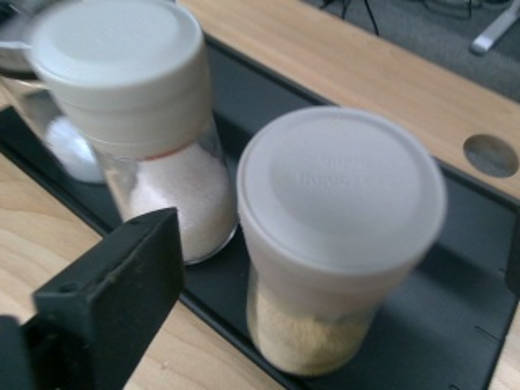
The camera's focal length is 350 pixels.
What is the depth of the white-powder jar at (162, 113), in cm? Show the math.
True size ≈ 5.1 cm
Edge pixels: (96, 153), (210, 86)
Size in pixels = √((210 − 96)² + (153 − 86)²) = 132 px
Depth = focal length × true size / size in pixels = 350 × 5.1 / 132 = 13.5 cm
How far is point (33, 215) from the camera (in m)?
0.24
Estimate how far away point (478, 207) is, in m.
0.27
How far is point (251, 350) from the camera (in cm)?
19.5
